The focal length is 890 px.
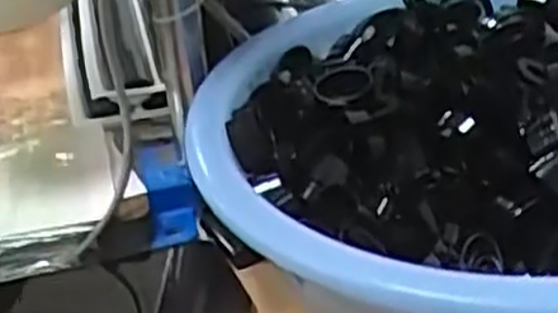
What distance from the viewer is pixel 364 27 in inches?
25.11

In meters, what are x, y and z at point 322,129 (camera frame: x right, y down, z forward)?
(0.026, -0.016, 0.531)

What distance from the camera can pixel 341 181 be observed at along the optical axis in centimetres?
48.7

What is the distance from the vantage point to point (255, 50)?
1.992 ft

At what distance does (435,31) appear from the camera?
63.5 centimetres

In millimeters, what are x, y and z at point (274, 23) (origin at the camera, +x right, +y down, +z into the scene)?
(-3, -94, 631)

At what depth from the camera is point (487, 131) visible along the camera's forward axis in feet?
1.875

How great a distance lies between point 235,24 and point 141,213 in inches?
5.98

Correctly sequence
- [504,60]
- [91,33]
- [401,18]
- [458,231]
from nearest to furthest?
[458,231], [504,60], [401,18], [91,33]

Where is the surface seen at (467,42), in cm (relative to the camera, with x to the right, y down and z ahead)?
(12.5, -7.6, 59.4)

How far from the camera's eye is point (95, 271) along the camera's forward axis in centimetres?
55.0

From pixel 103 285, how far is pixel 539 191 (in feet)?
0.869

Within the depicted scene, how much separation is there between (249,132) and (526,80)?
19.7 centimetres

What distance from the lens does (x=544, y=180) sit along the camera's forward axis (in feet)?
1.601

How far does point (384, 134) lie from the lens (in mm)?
551

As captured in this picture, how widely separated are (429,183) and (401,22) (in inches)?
6.59

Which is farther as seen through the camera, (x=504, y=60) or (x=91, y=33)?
(x=91, y=33)

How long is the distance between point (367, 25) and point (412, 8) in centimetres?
4.6

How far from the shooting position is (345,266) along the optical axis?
37.6 centimetres

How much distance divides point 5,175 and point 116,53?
0.282 metres

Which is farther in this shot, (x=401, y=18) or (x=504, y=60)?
(x=401, y=18)

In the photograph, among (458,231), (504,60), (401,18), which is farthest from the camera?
(401,18)
